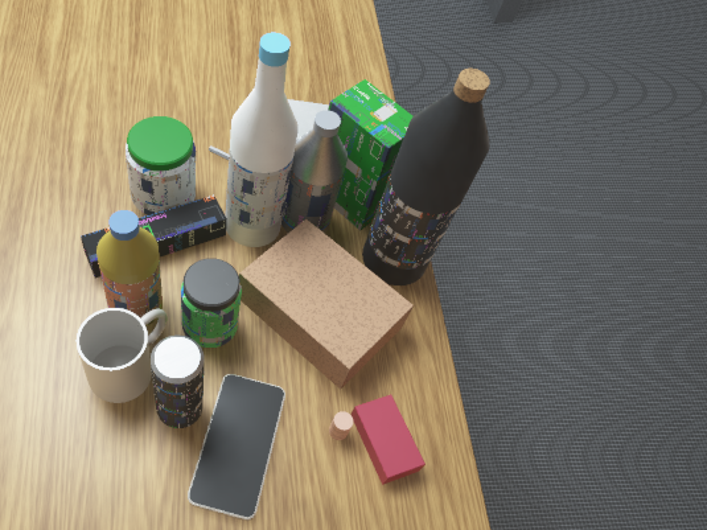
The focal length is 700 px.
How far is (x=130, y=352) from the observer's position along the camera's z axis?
79.5 cm

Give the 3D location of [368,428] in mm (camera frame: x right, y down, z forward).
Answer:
(16, 183, 781)

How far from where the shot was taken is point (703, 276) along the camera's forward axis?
6.979 ft

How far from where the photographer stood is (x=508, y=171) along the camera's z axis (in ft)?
7.275

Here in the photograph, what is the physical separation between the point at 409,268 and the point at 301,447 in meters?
0.264

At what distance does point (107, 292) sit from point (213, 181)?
261mm

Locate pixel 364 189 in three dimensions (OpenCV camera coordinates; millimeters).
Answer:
(13, -97, 906)

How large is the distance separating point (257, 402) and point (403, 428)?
6.63 inches

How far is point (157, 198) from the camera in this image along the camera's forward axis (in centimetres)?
87.2

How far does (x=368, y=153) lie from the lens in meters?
0.861

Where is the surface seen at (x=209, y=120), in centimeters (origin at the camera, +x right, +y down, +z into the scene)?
(-21.4, -21.5, 102.4)

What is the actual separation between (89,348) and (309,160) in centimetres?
33.5

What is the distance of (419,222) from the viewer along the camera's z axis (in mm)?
814

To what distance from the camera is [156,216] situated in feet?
2.845

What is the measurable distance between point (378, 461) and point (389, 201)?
0.296 m

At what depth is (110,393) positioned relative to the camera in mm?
739

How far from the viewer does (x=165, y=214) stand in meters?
0.871
